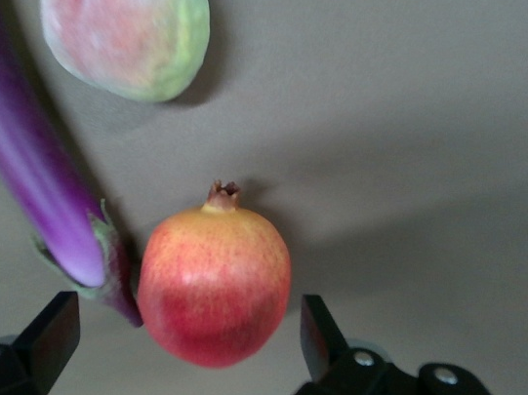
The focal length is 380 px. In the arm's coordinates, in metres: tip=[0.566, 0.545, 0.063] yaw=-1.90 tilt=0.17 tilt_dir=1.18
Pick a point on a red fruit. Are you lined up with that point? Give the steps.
Red fruit: pixel (215, 284)
Spot straight below the gripper: (193, 301)
Offset right in the image ≈ 0.011 m
Offset up in the image ≈ 0.010 m
Image right, in the arm's axes = (cos(yaw), sin(yaw)) = (cos(-1.90), sin(-1.90)) = (-0.323, -0.946)
Image up, in the arm's axes = (-sin(yaw), cos(yaw)) = (0.946, -0.323)
Move = offset right × image right + offset up × image up = 0.011 × (-0.323, -0.946) + 0.010 × (0.946, -0.323) = (0.006, -0.014) m
Target = tip + move = (0.566, 0.545) + (0.006, -0.014) = (0.572, 0.531) m
Length of the move = √(0.006² + (-0.014)²) = 0.015 m
Lined up (within 0.02 m)? 0.015 < 0.02, so yes
